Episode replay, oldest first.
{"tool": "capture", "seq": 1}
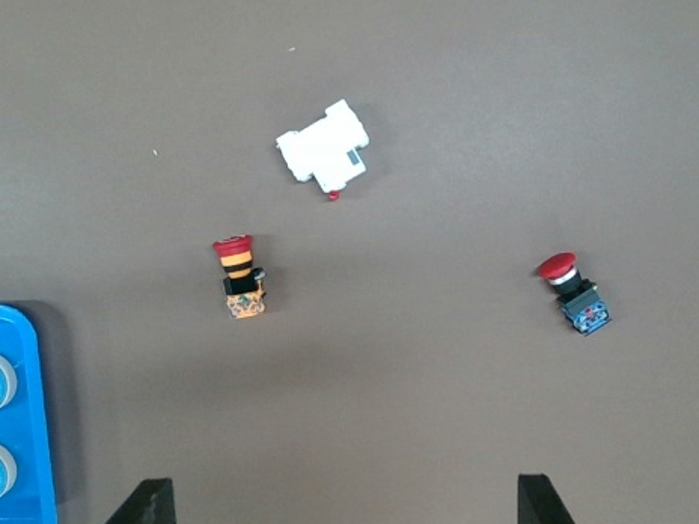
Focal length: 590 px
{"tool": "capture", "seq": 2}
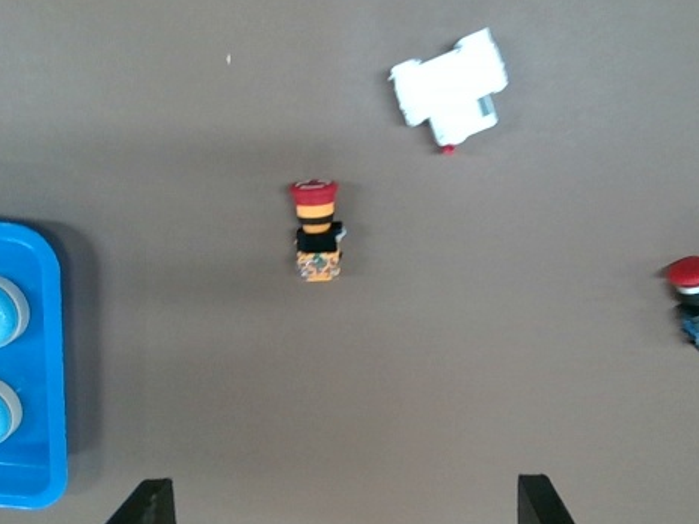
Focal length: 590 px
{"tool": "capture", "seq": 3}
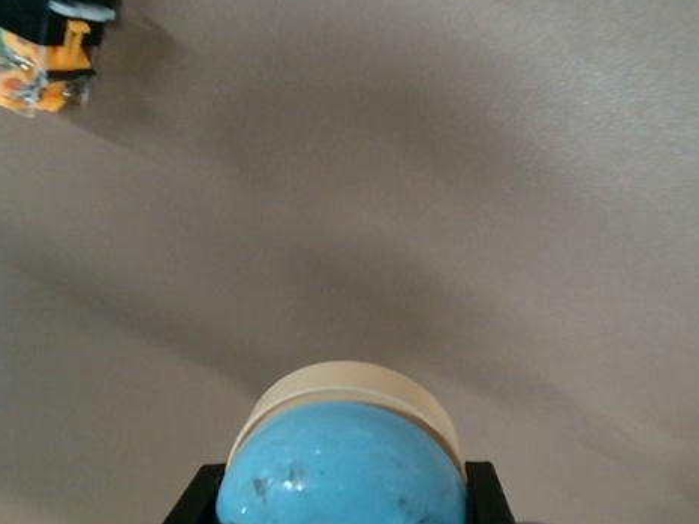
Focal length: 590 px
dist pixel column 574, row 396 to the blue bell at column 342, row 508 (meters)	0.127
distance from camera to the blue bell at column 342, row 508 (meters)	0.116
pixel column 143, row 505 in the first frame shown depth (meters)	0.134
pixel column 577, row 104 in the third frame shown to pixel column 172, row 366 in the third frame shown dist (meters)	0.180
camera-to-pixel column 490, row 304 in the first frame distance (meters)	0.582
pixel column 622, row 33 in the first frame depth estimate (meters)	0.545
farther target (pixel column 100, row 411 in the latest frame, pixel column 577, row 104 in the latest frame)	pixel column 100, row 411 in the latest frame
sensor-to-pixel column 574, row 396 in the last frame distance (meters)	0.210
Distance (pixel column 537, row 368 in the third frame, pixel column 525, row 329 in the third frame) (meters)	0.016
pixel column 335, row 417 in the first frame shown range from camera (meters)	0.605
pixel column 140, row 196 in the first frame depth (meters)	0.590
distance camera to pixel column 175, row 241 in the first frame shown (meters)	0.593
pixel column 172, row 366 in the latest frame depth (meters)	0.238
